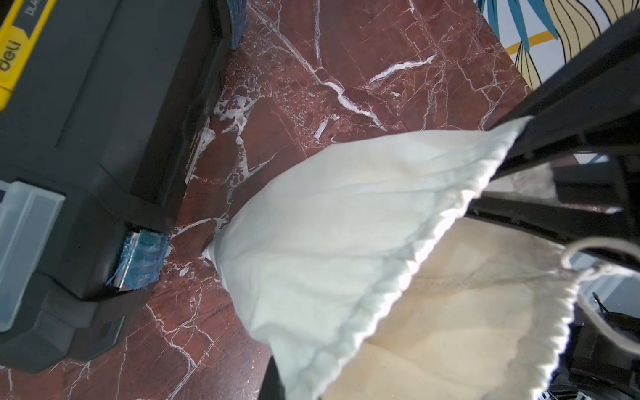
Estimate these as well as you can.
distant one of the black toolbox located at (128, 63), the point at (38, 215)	The black toolbox located at (128, 63)
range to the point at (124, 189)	0.18 meters
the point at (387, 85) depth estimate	0.46 meters
